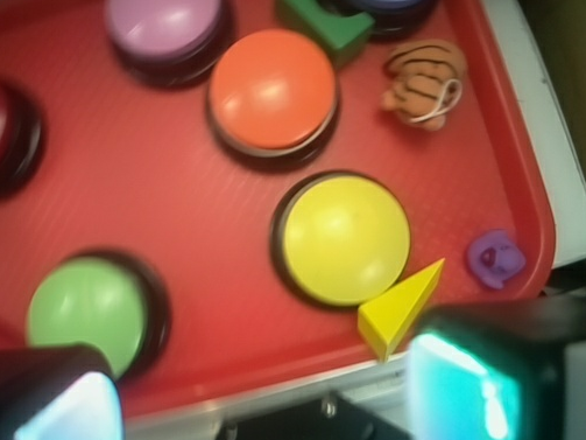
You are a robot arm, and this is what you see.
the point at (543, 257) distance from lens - 24.5 cm
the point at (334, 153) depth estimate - 25.9 cm
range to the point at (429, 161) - 26.1 cm
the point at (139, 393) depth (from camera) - 23.6 cm
